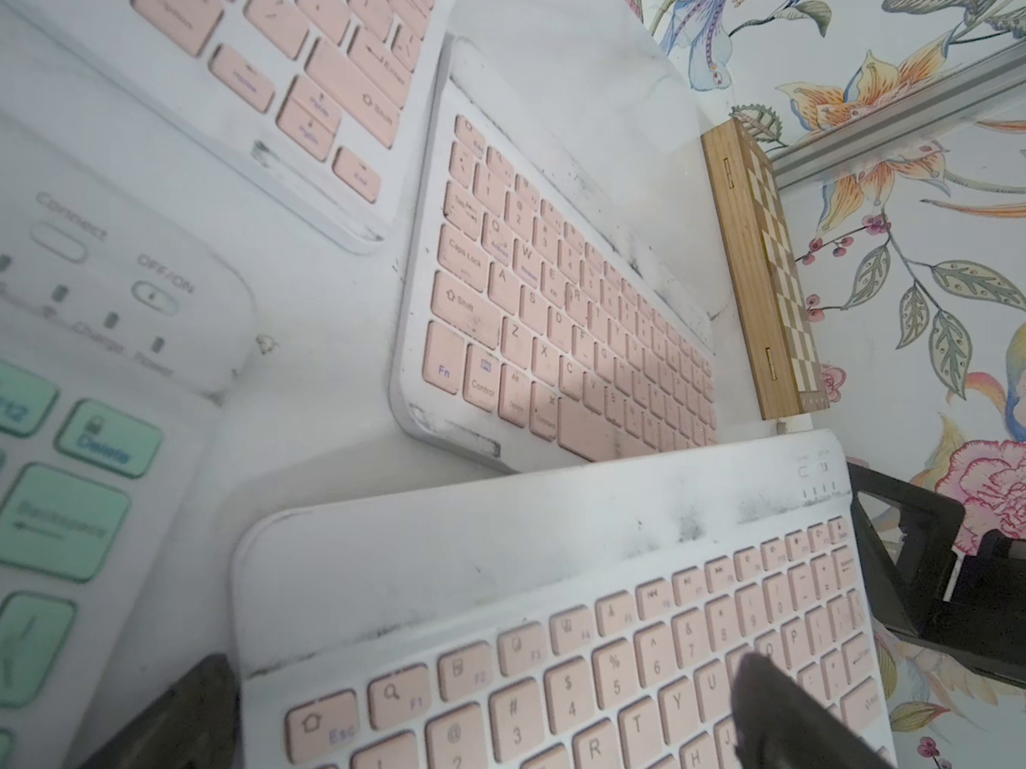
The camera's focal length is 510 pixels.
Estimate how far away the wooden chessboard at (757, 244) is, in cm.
40.3
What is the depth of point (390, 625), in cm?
10.6
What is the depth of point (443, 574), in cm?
11.4
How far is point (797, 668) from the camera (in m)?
0.173
